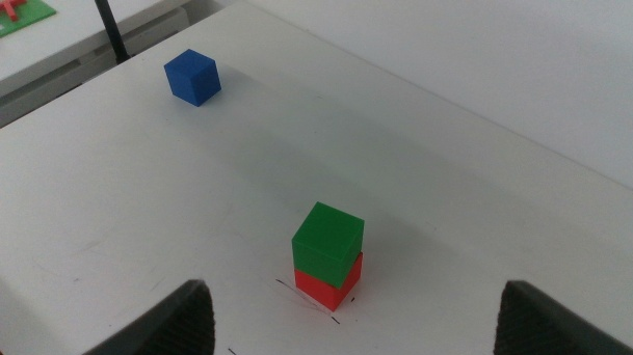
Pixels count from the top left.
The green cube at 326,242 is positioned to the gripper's left.
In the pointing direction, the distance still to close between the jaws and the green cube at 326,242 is 271 millimetres.
